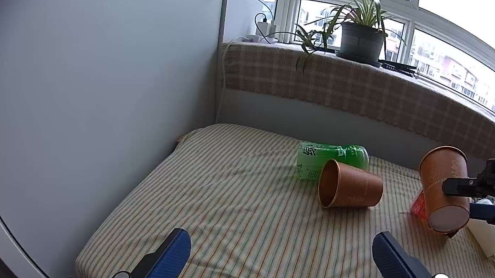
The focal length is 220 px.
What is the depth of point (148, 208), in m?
0.265
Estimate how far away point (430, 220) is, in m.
0.194
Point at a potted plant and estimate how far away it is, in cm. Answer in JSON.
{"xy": [361, 38], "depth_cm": 50.9}
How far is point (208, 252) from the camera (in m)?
0.229
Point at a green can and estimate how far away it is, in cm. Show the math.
Pixel: (317, 160)
Opposite edges: (296, 160), (369, 164)
Apparent span = √((369 - 296)² + (164 - 160)²) = 73 px
Actual span ≈ 12.1 cm
Distance from the camera = focal length · actual span / apparent span = 220 · 12.1 / 73 = 36.5 cm
